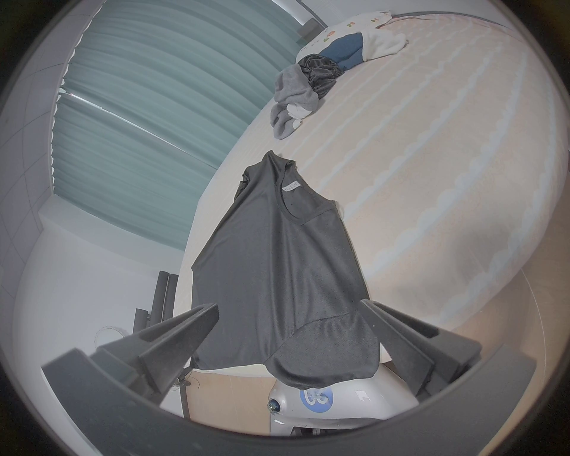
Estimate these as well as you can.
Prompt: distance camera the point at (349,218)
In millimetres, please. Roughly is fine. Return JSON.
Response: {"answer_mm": 185}

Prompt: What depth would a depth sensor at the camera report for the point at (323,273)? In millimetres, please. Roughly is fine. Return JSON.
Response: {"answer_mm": 181}

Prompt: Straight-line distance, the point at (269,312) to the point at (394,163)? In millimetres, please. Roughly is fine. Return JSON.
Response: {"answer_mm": 271}

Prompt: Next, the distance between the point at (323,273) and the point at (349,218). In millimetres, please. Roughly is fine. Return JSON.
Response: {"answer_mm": 76}

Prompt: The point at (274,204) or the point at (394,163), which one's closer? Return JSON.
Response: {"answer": "point at (394,163)"}

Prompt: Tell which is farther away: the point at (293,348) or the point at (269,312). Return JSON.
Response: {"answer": "point at (269,312)"}

